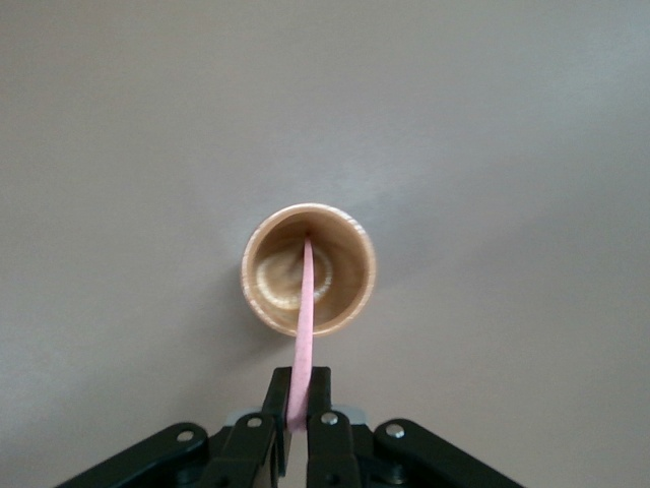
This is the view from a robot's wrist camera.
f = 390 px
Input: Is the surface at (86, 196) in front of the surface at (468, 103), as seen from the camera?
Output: yes
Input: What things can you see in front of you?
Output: I can see a tan round cup, a thin pink stick and my black gripper over a plain grey surface.
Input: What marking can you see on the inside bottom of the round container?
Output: There is a pale, shiny ring of reflected light around the bottom.
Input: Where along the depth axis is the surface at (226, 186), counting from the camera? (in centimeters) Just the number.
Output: 34.3
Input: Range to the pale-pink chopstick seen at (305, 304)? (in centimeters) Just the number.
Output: 20.7
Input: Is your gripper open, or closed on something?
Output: Closed on a pink stick
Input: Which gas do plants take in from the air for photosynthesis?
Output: Carbon dioxide
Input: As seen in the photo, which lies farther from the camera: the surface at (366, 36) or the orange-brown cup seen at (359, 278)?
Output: surface at (366, 36)
